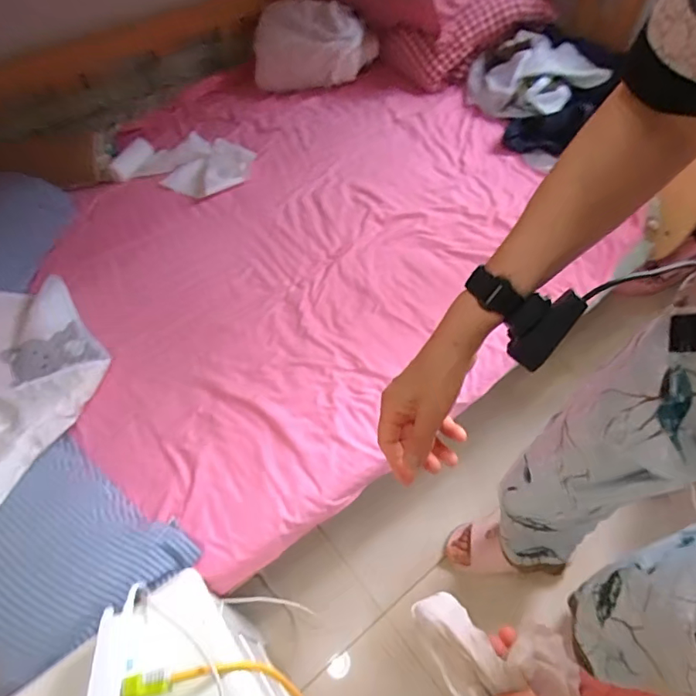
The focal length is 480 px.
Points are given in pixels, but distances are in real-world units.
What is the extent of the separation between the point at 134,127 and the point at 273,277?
2.173 feet

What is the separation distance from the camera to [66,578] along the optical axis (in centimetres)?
61.4

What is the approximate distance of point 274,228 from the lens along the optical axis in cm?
114.8

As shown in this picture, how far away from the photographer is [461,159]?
1.190m

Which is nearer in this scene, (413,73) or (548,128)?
(548,128)

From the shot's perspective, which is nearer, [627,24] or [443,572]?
[443,572]

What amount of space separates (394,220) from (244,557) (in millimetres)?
760

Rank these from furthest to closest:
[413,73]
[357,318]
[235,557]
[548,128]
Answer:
1. [413,73]
2. [548,128]
3. [357,318]
4. [235,557]

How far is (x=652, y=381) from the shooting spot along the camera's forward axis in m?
0.457

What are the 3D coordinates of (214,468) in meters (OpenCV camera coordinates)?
(-0.212, 0.191, 0.769)

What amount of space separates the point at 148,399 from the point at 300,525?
36.5 centimetres

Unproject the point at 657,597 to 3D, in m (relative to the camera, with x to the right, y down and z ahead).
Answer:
(0.386, 0.311, 0.602)

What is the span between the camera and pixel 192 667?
52.8 cm

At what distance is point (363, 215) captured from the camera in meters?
1.106

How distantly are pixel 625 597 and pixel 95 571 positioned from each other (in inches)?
28.31

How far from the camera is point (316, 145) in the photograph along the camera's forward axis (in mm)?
1258

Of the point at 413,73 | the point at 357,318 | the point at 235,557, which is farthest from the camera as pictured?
the point at 413,73

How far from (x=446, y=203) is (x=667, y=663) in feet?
2.951

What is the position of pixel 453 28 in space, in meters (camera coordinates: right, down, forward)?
(0.282, -0.853, 1.289)

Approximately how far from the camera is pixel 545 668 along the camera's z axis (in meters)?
0.359

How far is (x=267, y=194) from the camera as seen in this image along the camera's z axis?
118.1cm

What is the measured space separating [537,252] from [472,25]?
4.055ft

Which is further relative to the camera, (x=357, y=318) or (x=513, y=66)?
(x=513, y=66)
